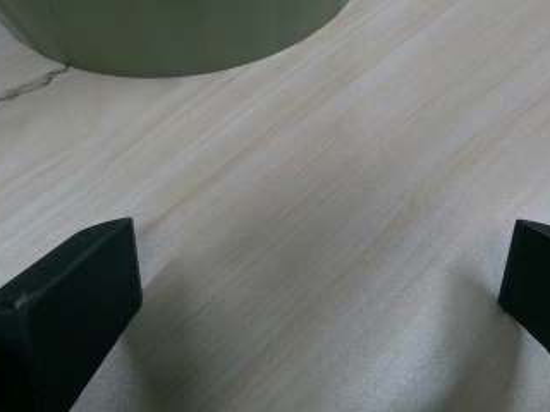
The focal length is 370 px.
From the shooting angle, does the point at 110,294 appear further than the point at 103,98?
No

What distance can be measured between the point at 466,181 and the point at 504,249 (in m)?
0.023

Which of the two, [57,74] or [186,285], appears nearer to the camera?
[186,285]

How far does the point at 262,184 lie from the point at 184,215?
2.4 centimetres

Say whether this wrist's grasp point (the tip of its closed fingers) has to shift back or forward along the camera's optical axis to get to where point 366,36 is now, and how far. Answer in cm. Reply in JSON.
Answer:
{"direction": "forward", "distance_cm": 2.6}

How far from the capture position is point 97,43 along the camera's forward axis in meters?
0.120

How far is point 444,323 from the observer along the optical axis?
93mm

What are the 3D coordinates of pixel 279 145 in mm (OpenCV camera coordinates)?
(1, -19, 118)

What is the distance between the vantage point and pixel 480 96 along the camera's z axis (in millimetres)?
125

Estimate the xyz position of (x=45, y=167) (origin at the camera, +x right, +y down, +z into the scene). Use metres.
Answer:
(-0.071, -0.012, 0.117)

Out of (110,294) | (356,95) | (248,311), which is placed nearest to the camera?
(110,294)

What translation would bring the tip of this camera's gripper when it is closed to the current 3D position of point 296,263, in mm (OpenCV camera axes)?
(-7, 8, -12)

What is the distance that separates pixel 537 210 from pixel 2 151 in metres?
0.165

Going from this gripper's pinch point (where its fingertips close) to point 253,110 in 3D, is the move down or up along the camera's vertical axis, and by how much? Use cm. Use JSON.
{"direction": "up", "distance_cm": 3.9}

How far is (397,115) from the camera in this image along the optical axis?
4.82 inches

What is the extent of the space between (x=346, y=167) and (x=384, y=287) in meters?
0.038

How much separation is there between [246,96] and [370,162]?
4.7 cm

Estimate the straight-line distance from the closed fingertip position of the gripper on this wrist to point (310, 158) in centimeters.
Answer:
2.2

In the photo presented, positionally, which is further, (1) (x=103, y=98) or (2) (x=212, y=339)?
(1) (x=103, y=98)

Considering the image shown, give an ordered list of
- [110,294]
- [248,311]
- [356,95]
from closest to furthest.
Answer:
[110,294] < [248,311] < [356,95]

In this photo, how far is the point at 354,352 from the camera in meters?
0.091

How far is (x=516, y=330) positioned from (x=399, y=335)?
0.098ft

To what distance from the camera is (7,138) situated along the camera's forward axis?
0.402 feet

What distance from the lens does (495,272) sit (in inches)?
3.87

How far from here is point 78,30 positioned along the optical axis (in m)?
0.116

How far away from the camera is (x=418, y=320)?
0.307 feet

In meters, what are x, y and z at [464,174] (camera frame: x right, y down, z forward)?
(0.058, -0.010, 0.112)
